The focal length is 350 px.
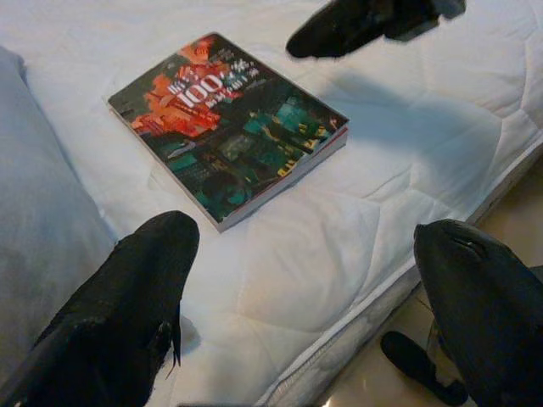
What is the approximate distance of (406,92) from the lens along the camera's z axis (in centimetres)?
38.0

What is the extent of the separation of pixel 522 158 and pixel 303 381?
0.358m

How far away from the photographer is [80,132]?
1.179 ft

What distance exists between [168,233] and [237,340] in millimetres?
211

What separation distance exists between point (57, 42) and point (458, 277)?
1.835 ft

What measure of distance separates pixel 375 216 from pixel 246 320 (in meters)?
0.154

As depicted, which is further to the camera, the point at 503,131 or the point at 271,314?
the point at 503,131

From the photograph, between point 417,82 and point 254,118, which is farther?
point 417,82

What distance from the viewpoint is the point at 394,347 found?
2.750ft

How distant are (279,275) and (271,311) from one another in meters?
0.030

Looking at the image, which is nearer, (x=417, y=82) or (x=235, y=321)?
(x=235, y=321)

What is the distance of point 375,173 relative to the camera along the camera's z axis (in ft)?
1.113

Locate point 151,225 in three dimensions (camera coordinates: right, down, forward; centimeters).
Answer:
(-3.1, 0.5, 8.7)

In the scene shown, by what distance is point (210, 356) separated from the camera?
26.0cm

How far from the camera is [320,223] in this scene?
1.021 ft

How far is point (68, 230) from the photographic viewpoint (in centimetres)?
19.7

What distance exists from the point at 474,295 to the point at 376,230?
0.261 metres

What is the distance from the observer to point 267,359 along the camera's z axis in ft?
0.929

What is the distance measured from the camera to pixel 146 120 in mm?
348

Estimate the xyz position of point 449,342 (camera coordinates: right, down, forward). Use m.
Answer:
(0.042, 0.033, 0.083)

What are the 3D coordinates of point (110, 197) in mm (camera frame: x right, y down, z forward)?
(-148, -6, 313)

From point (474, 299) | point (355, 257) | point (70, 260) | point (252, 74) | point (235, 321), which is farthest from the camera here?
point (252, 74)

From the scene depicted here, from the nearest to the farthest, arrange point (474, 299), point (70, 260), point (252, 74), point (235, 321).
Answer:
point (474, 299) → point (70, 260) → point (235, 321) → point (252, 74)
